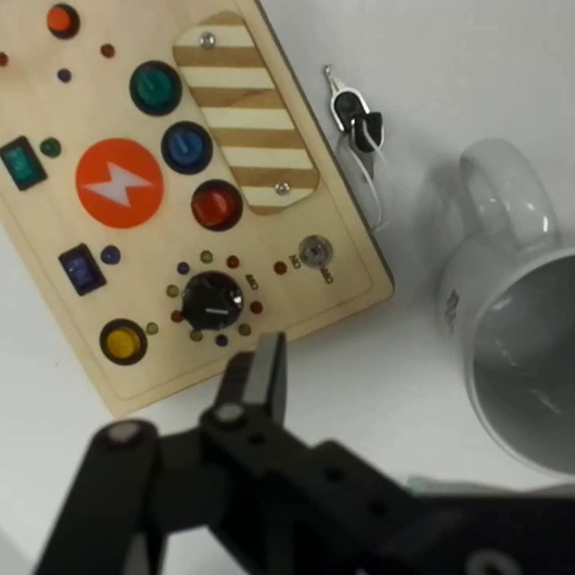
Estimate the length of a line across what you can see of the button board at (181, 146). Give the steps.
Real size ~ 14.7 cm
Endpoints: (7, 232), (298, 89)
Size in the image = sqrt((298 - 7)**2 + (232 - 89)**2) = 324 px
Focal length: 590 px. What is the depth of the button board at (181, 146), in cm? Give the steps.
Distance from the camera = focal length * real size / size in the image = 590 * 14.7 / 324 = 26.8 cm
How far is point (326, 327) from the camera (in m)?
0.266
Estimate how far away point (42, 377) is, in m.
0.314
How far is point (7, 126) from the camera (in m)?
0.258
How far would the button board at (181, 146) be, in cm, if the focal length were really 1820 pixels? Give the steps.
Distance from the camera = focal length * real size / size in the image = 1820 * 14.7 / 324 = 82.6 cm
